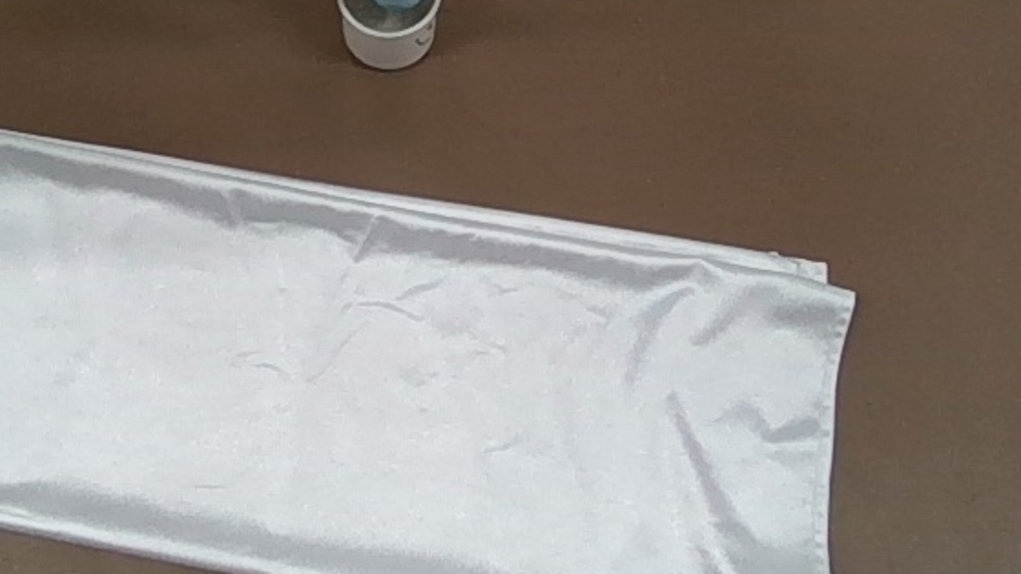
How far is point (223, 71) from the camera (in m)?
1.154
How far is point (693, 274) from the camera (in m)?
1.056
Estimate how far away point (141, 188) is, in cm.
110.3
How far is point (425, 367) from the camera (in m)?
1.044
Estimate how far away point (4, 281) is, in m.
1.085
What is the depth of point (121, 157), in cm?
110.5
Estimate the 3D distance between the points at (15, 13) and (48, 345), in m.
0.336
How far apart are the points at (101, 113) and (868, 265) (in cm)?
71.7
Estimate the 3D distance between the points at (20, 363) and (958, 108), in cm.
88.9
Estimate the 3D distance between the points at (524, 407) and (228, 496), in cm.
26.2
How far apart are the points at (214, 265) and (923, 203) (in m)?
0.647
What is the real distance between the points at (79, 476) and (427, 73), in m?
0.480
